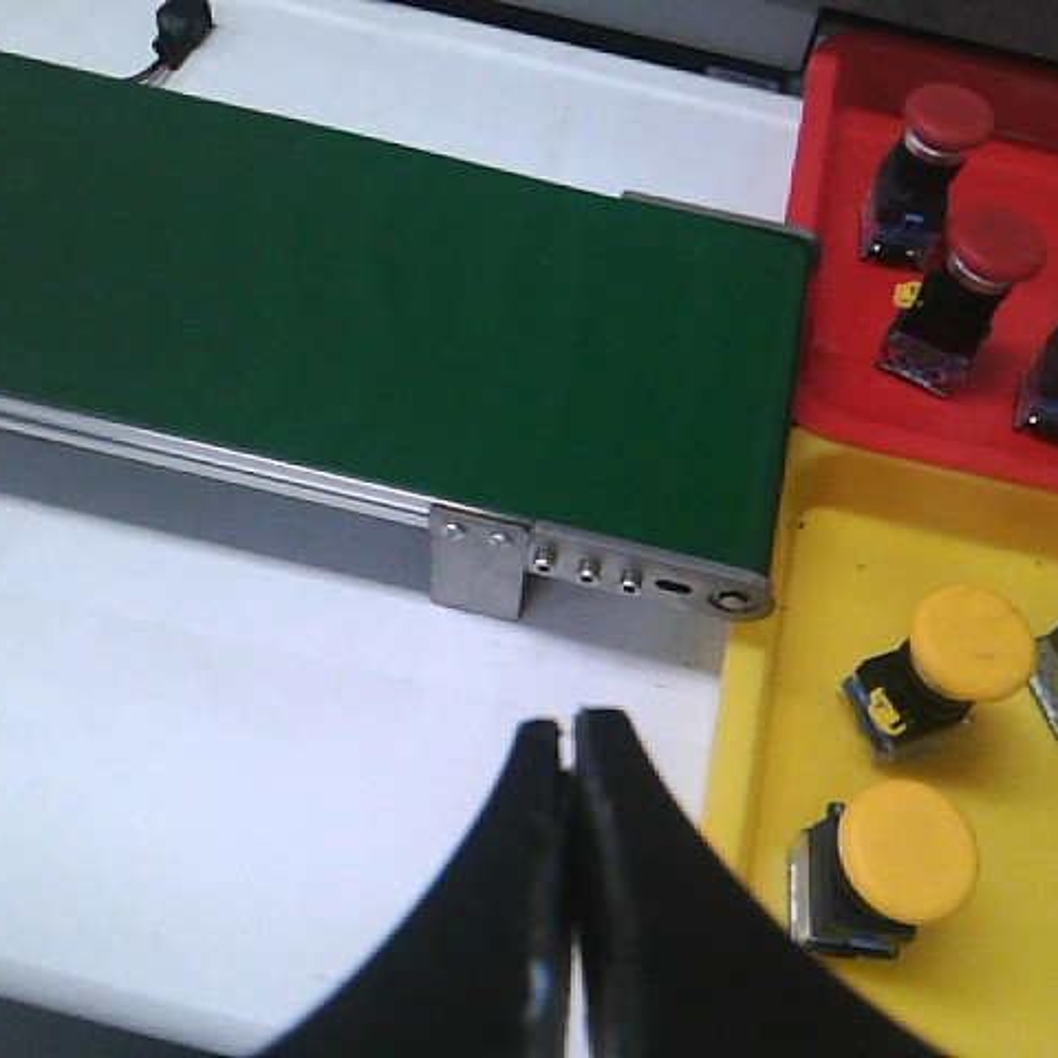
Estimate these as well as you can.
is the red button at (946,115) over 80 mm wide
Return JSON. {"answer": false}
